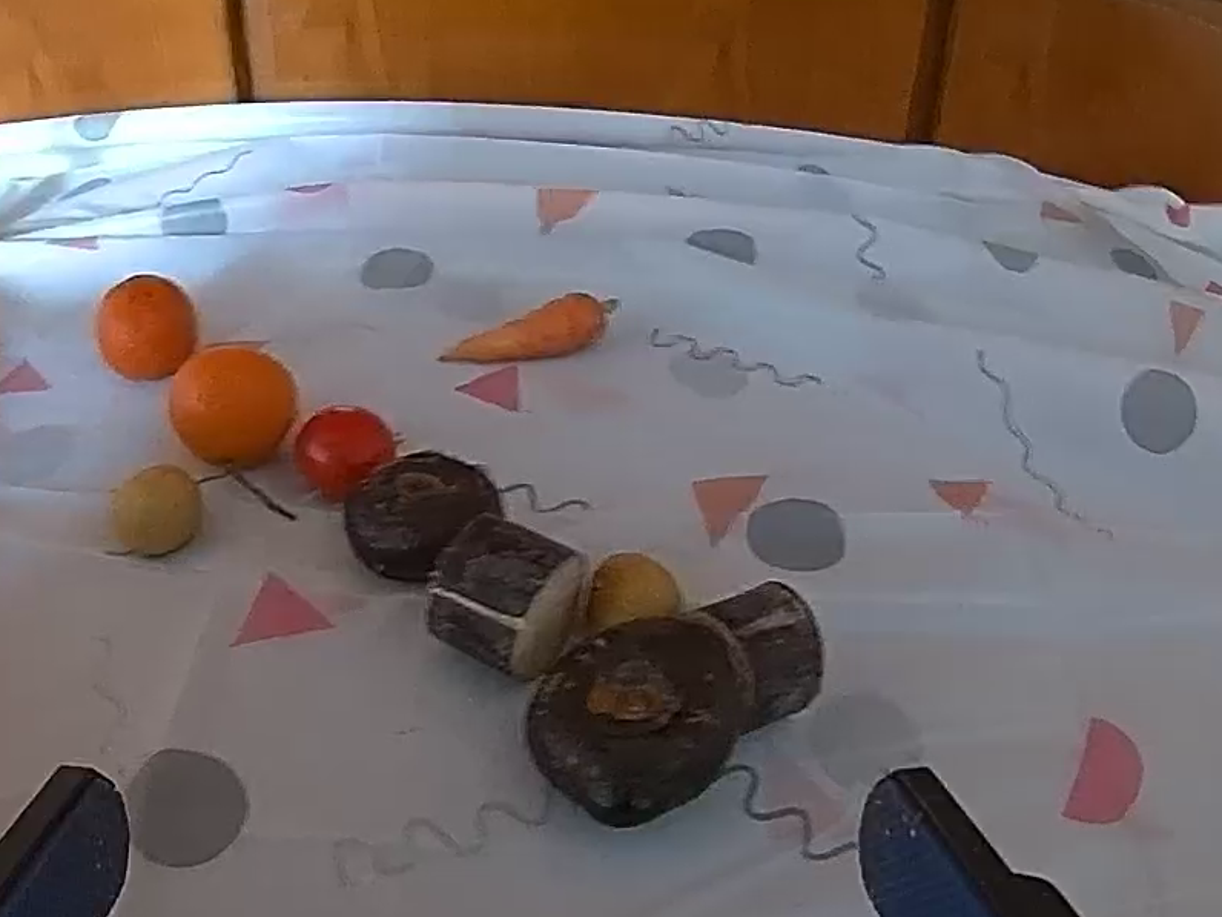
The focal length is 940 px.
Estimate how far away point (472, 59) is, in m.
0.47
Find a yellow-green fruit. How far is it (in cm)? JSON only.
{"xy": [157, 512], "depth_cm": 25.6}
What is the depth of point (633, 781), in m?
0.19
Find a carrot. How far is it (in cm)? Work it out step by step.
Pixel: (567, 324)
Opposite edges: (479, 362), (613, 304)
Size in the image = √((613 − 479)² + (362 − 304)²) = 146 px
Real size ≈ 5.4 cm
Depth = focal length × real size / size in the image = 940 × 5.4 / 146 = 34.8 cm
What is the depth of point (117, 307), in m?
0.32
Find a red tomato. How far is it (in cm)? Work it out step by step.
Pixel: (344, 443)
Opposite edges: (304, 475), (377, 416)
Size in the image = √((377 − 304)² + (475 − 416)²) = 94 px
Real size ≈ 2.8 cm
Depth = focal length × real size / size in the image = 940 × 2.8 / 94 = 28.0 cm
